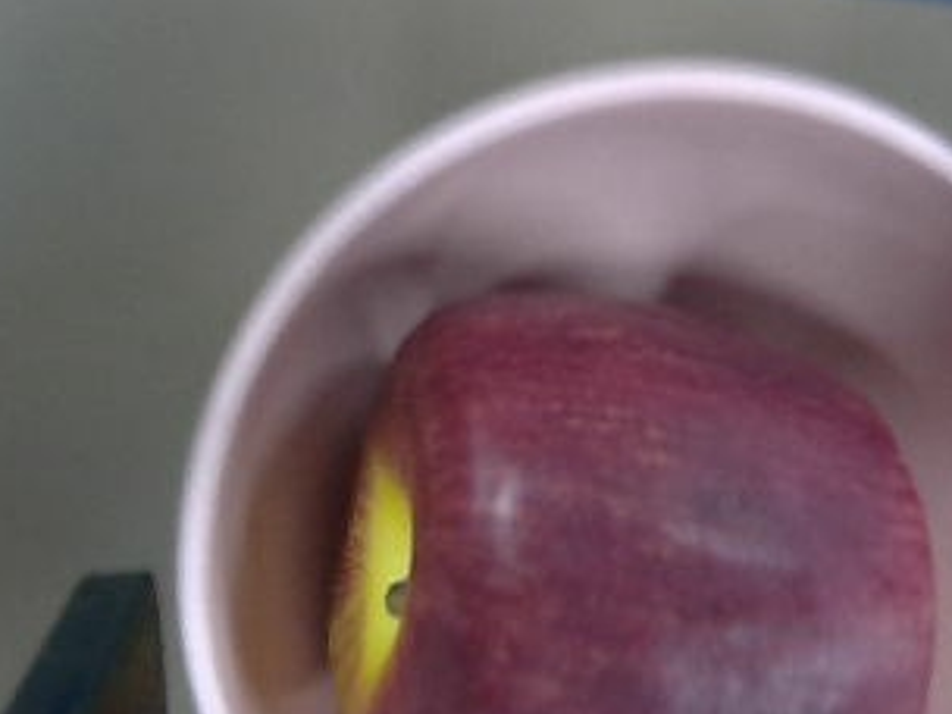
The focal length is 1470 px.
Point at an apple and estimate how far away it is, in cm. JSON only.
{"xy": [631, 631], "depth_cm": 16.5}
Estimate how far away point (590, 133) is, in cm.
21.0
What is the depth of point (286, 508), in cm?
19.5
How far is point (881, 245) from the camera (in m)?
0.212
